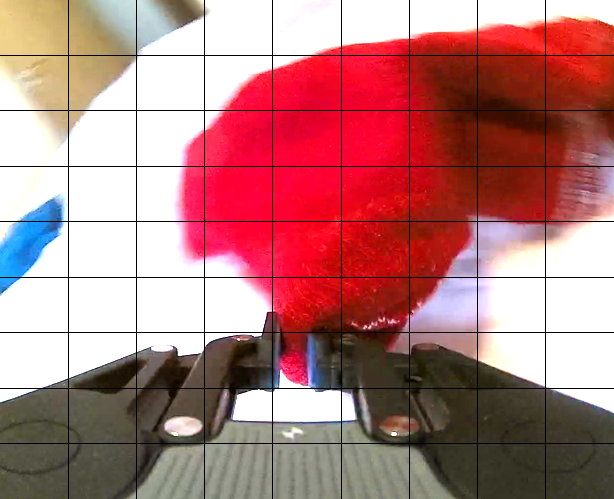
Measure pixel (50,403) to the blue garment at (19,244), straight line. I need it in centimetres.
Around 72.7 cm, point to point.

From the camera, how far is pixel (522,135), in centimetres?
Approximately 15.8 cm.

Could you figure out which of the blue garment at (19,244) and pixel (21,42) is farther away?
Pixel (21,42) is farther.

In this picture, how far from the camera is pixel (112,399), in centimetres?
Somewhere near 6.3 cm.

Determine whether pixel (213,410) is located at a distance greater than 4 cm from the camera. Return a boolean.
True

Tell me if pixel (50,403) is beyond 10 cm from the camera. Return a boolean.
False

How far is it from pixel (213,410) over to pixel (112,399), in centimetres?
Close to 2.2 cm.

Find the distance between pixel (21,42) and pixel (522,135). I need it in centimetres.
approx 242.1 cm

